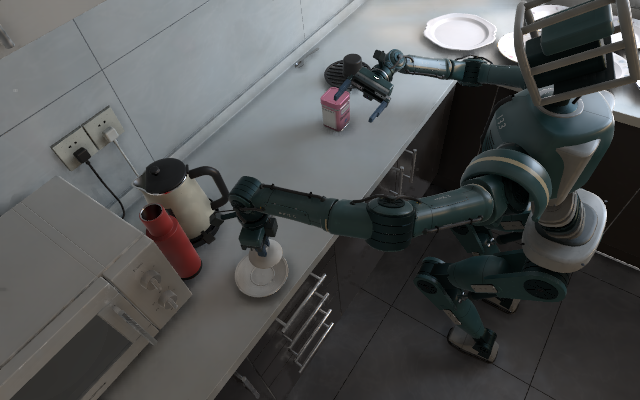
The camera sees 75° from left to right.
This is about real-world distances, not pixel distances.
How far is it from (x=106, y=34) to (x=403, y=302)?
149.5 centimetres

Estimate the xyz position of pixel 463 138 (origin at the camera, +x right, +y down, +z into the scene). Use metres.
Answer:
(0.632, -0.271, 1.840)

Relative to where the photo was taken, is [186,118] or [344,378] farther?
[344,378]

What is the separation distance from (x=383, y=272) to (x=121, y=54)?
54.83 inches

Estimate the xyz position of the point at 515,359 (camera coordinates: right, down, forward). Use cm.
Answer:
(78.1, 63.7, 167.1)

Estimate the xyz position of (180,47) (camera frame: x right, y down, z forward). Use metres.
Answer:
(-0.404, -0.442, 1.211)

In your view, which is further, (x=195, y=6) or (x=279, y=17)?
(x=279, y=17)

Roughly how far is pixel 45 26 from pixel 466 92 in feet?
4.79

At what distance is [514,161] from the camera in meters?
0.84

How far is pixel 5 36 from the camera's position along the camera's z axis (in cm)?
53.1

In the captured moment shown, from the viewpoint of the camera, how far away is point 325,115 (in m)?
1.38

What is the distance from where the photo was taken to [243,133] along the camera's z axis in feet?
4.73

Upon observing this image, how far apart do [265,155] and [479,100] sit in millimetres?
898

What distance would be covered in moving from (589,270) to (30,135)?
84.26 inches

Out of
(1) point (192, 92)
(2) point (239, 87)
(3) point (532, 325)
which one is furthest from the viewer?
(3) point (532, 325)

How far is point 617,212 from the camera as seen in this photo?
1.64 meters

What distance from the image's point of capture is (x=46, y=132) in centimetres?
99.5

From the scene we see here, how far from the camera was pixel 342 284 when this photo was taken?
4.949ft

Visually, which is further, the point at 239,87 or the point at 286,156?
the point at 239,87

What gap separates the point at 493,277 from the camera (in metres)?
1.21

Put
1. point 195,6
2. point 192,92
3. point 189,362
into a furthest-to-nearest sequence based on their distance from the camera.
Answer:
point 192,92 → point 195,6 → point 189,362

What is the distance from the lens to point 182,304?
3.411 ft

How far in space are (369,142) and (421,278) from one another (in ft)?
1.64
